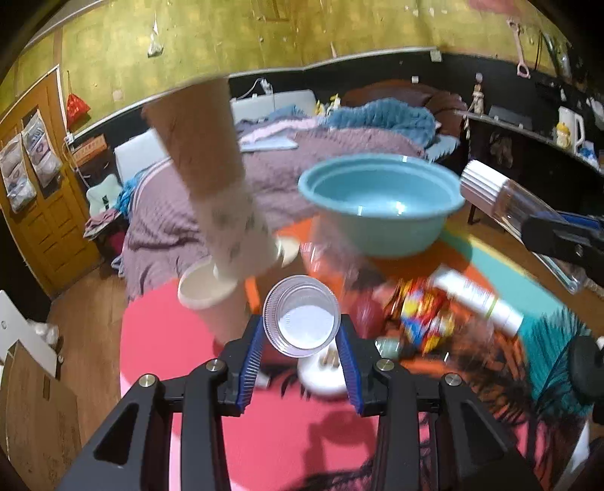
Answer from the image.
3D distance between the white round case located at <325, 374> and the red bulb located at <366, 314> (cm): 7.1
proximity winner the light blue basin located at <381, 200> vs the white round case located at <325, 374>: white round case
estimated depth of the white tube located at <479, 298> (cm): 20.9
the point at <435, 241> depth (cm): 33.5
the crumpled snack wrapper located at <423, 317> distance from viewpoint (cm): 20.0
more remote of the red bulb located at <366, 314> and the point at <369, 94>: point at <369, 94>
